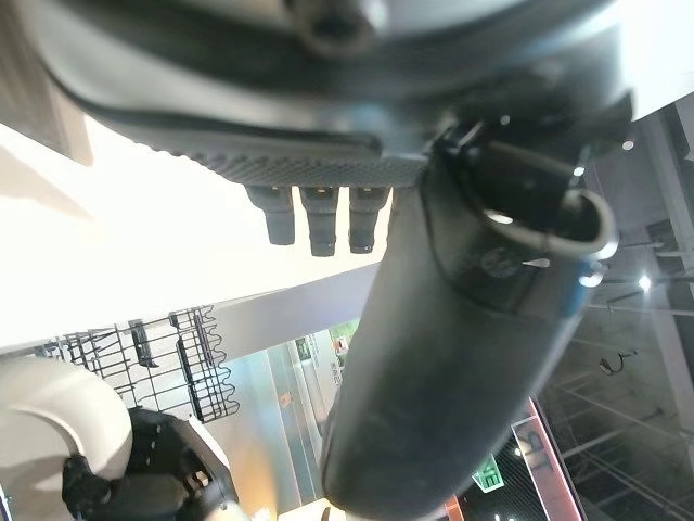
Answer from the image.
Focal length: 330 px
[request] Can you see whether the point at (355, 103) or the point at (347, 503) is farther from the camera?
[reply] The point at (347, 503).
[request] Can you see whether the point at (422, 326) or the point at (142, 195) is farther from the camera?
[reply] The point at (142, 195).
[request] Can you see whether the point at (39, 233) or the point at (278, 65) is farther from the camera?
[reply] The point at (39, 233).
